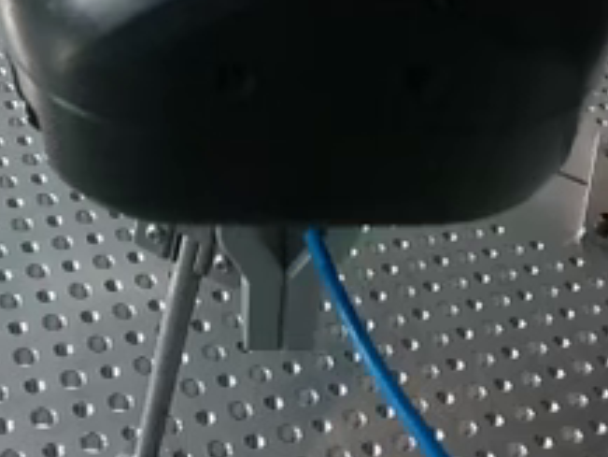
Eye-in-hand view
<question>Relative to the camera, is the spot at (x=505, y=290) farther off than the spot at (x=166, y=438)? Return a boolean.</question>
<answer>true</answer>
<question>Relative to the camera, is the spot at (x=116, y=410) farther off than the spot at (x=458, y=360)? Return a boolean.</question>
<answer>false</answer>
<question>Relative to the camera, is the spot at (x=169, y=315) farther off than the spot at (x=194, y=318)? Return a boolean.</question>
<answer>false</answer>
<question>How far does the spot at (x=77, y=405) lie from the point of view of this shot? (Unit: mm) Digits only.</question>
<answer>297</answer>
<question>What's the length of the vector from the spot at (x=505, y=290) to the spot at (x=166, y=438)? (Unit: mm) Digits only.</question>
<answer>182</answer>
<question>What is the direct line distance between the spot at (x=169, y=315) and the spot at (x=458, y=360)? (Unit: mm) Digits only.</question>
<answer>168</answer>
